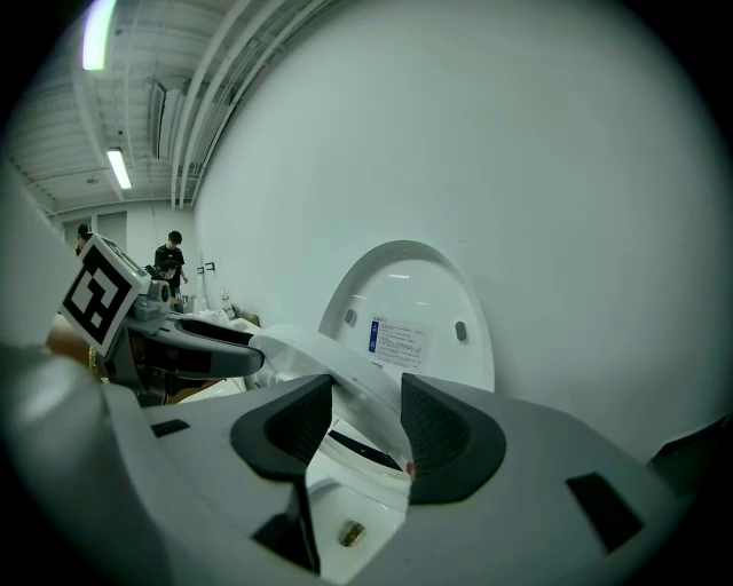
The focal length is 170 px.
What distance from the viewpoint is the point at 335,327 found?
45.2 centimetres

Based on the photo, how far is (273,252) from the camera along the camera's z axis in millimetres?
799

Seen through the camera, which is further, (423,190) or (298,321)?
(298,321)

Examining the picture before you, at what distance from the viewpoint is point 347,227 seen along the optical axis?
20.82 inches

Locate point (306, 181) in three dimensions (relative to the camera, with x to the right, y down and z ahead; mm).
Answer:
(-238, -439, 607)

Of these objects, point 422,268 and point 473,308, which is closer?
point 473,308

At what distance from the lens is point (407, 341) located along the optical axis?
38.0 centimetres

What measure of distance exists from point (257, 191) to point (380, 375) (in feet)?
3.895

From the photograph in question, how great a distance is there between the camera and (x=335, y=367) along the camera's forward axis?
0.108m

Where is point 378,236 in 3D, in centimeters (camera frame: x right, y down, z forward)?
(3.6, -15.3, 47.3)

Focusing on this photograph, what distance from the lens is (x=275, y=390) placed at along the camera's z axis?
7.6 cm

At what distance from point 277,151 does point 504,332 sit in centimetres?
119.8

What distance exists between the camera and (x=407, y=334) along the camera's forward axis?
38.1 centimetres

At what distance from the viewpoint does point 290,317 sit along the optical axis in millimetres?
784

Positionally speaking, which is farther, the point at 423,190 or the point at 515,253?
the point at 423,190

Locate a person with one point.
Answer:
[173,254]

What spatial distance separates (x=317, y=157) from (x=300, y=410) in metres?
0.769

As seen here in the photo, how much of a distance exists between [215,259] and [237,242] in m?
0.849
